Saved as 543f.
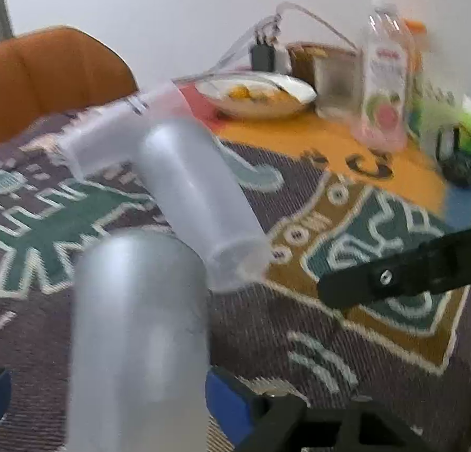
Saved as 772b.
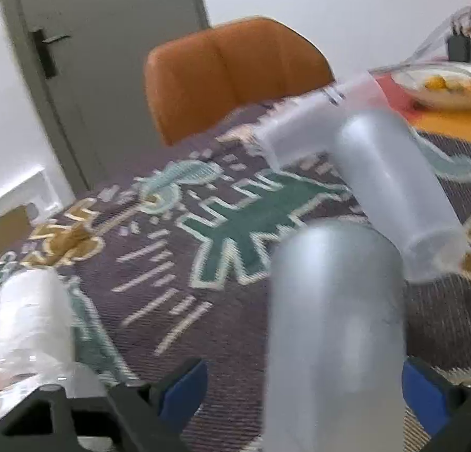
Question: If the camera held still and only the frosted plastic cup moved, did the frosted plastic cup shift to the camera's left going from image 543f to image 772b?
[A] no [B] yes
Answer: [A] no

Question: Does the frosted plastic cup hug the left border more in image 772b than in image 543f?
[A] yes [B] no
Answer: [B] no

